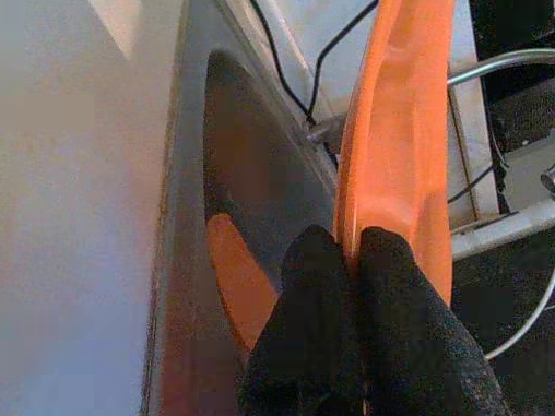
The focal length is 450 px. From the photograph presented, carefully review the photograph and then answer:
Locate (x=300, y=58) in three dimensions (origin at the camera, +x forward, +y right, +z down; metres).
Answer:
(0.538, 0.028, -0.180)

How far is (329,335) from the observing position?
2.45 inches

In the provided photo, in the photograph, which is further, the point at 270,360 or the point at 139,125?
the point at 139,125

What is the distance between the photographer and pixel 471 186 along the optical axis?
67.5cm

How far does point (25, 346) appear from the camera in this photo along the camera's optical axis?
0.394 feet

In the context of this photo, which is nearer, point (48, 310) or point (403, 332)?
point (403, 332)

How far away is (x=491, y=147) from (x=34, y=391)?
2.155 ft

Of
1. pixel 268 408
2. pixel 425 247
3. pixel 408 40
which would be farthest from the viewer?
pixel 425 247

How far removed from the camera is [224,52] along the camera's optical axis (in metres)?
0.388

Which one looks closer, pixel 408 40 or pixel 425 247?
pixel 408 40

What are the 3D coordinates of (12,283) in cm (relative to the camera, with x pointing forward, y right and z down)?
(12.3, -7.2, 2.1)

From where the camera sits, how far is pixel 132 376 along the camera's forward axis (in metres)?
0.150

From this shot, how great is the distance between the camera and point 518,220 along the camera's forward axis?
0.696 meters

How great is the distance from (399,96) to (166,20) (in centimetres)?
18.6

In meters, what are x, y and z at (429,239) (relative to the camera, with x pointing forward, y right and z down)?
(0.216, 0.076, 0.016)

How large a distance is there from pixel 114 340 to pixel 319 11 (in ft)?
1.479

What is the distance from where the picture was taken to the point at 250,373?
0.208 feet

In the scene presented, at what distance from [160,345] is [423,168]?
0.444 ft

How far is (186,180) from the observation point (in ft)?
0.753

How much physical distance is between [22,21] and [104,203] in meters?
0.071

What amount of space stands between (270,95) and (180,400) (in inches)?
15.19

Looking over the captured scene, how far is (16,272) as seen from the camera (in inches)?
4.95

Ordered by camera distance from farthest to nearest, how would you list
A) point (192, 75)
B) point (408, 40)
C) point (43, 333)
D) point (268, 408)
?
point (192, 75) → point (408, 40) → point (43, 333) → point (268, 408)
